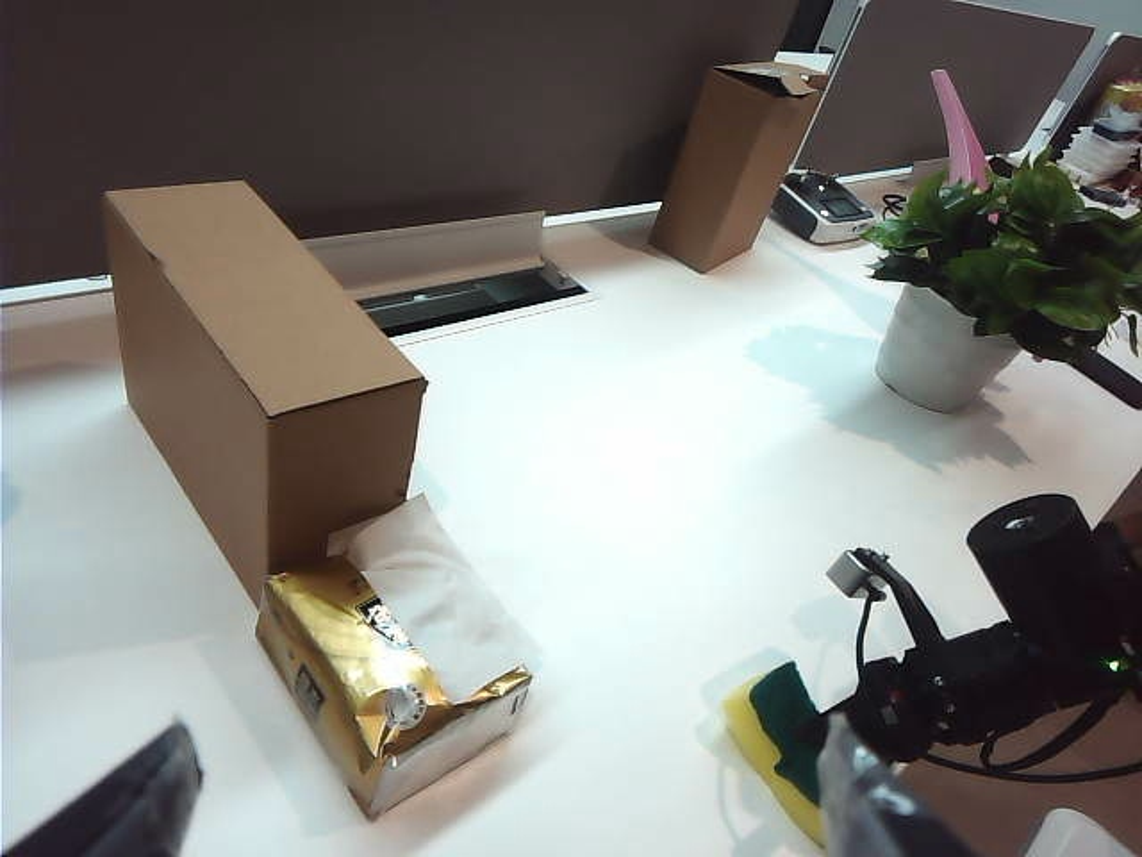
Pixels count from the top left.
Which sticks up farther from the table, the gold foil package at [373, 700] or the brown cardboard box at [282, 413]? the brown cardboard box
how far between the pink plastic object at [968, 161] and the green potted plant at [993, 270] about 280 mm
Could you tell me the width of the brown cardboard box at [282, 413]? about 253 mm
